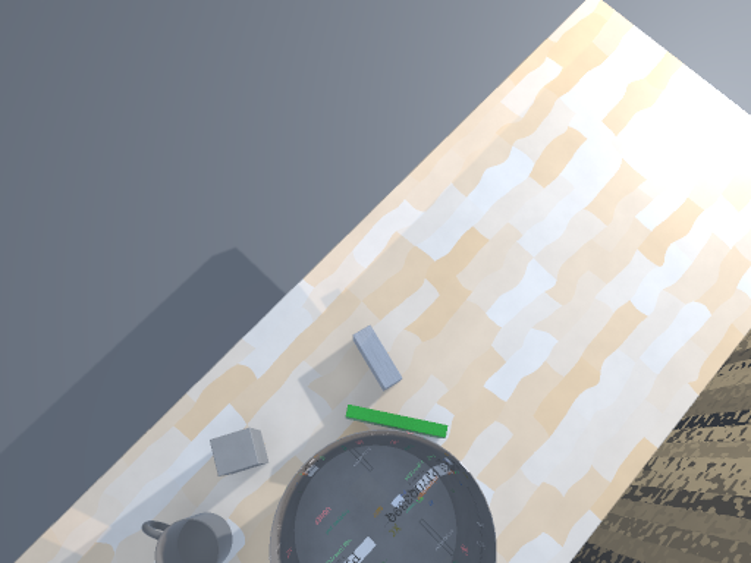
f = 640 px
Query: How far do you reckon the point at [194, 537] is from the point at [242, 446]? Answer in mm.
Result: 179 millimeters
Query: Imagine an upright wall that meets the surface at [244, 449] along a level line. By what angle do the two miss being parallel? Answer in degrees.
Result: 90 degrees
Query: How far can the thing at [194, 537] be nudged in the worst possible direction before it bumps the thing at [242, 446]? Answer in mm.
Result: 56 millimeters
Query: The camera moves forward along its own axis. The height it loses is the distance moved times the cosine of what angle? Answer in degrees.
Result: 15 degrees
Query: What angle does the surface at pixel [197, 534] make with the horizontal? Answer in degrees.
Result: 0 degrees
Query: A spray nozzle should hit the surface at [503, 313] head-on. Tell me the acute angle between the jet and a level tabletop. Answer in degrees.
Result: 90 degrees
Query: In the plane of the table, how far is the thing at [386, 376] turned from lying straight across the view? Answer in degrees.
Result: 59 degrees
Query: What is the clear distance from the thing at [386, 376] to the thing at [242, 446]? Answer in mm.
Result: 181 millimeters
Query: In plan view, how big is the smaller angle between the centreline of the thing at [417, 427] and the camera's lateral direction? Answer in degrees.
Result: 12 degrees
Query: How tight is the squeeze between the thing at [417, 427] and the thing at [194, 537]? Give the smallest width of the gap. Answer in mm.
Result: 215 millimeters
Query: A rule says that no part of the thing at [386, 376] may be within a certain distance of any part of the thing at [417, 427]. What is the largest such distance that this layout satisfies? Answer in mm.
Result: 33 millimeters
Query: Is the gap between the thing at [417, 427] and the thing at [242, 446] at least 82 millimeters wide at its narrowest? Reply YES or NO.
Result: YES
